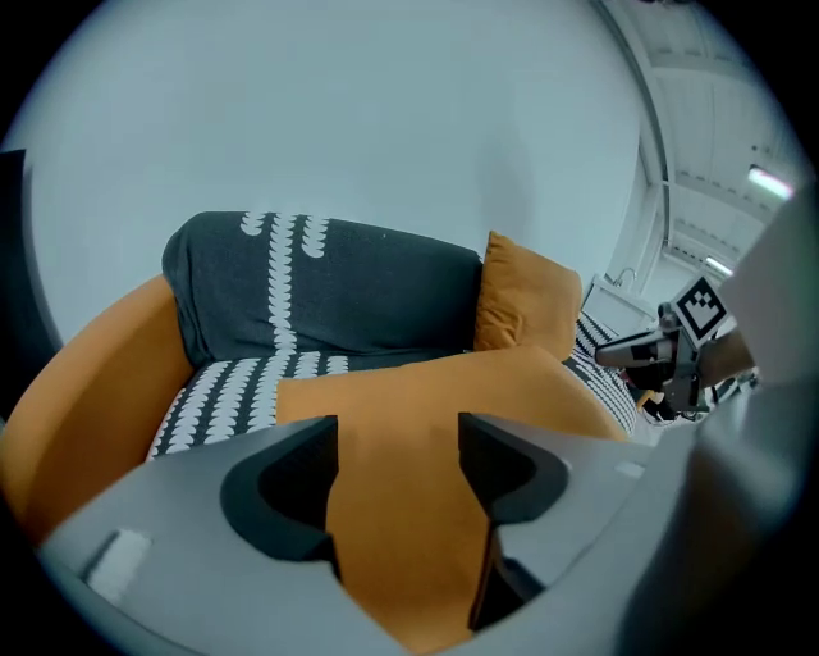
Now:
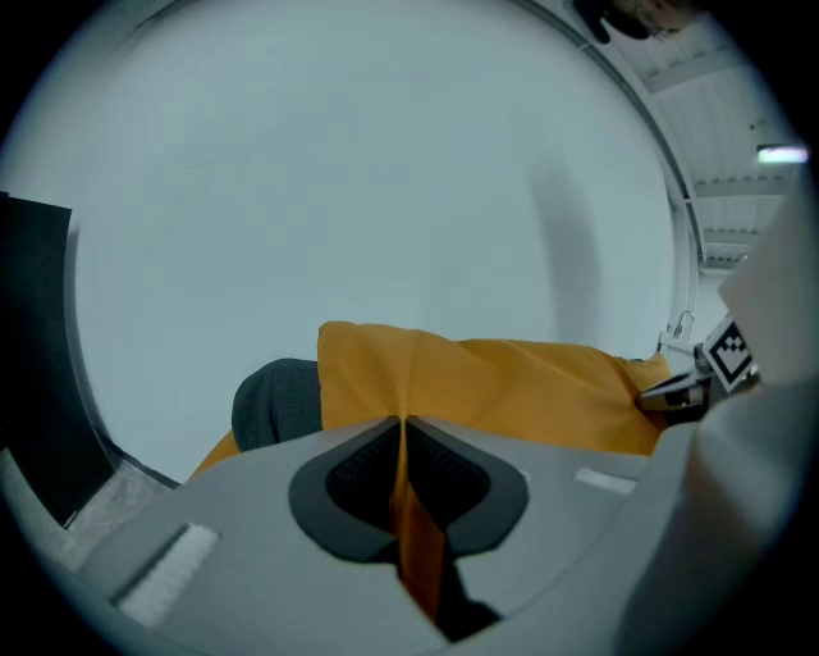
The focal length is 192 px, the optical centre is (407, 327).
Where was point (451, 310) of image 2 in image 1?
[320, 169]
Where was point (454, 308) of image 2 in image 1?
[323, 167]
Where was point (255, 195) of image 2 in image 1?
out of view
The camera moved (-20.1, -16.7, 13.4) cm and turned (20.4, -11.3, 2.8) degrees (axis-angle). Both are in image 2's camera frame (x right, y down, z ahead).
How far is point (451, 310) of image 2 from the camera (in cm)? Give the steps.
In image 1: (320, 169)
Lens distortion: too large to triangulate
Depth ≈ 32.9 cm
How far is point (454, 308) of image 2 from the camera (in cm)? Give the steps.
In image 1: (323, 167)
Lens distortion: too large to triangulate
Depth ≈ 33.0 cm
